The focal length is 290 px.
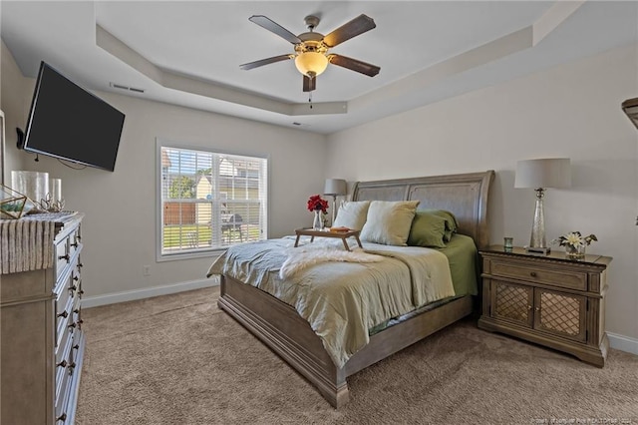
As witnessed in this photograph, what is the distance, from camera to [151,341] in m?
2.60

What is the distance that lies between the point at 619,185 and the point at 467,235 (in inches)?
52.2

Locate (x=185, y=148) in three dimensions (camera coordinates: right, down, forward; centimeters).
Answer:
(-188, -91, 414)

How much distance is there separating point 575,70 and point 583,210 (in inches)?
51.3

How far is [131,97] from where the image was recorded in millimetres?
3637

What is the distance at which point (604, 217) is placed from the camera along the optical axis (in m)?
2.57

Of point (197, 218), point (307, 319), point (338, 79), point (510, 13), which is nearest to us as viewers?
point (307, 319)

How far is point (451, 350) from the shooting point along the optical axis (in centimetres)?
245

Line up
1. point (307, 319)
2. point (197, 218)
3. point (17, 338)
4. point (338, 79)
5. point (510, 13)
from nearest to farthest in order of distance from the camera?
point (17, 338), point (307, 319), point (510, 13), point (338, 79), point (197, 218)

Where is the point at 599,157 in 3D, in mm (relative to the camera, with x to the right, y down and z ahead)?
(2493, -491, 2596)

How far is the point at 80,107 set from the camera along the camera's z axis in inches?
101

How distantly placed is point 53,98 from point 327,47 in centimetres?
212

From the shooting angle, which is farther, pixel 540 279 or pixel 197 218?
pixel 197 218

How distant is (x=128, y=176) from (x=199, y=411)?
306cm

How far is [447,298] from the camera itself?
2.72m

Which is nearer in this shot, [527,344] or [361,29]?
[361,29]

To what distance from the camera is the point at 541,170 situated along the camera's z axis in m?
2.57

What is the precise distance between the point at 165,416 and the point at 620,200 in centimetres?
379

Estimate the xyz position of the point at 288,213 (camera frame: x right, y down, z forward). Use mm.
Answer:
(-541, 27, 5199)

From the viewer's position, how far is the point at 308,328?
80.6 inches

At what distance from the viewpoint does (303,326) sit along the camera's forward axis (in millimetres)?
2100

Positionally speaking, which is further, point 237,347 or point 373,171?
point 373,171

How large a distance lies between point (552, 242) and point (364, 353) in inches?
84.2
